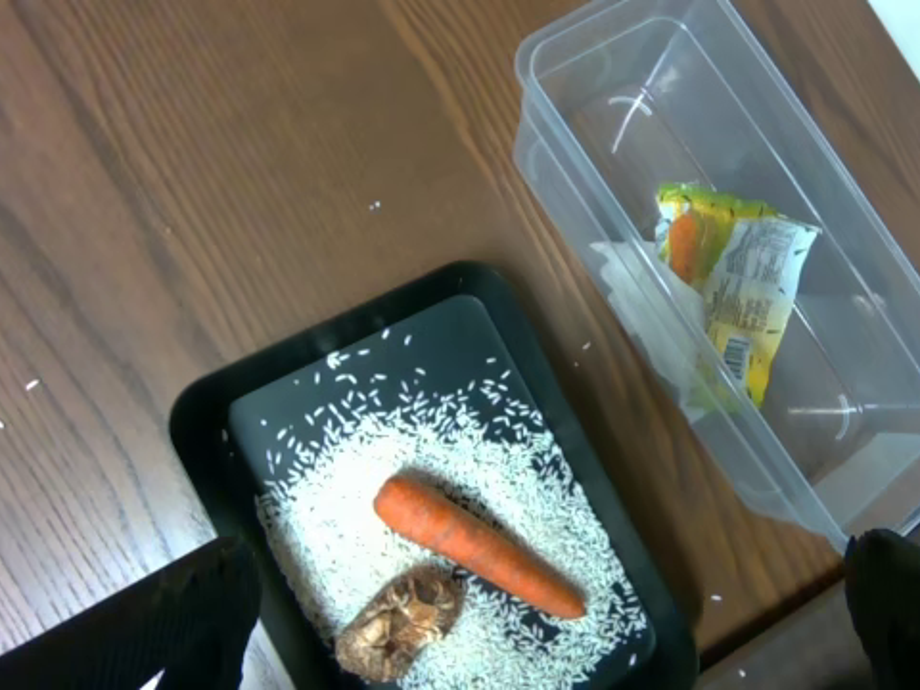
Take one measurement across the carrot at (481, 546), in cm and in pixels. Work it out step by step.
Real span ≈ 13.1 cm
Endpoints: (380, 493), (582, 600)
Span in the image = √((582 - 380)² + (600 - 493)²) = 229 px
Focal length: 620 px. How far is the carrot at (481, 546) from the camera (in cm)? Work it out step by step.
Depth = focal length × real span / span in the image = 620 × 13.1 / 229 = 35.5 cm
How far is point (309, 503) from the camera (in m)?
0.34
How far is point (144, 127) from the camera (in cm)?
36.2
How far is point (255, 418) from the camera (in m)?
0.35
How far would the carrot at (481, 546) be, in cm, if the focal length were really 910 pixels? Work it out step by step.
Depth = focal length × real span / span in the image = 910 × 13.1 / 229 = 52.1 cm
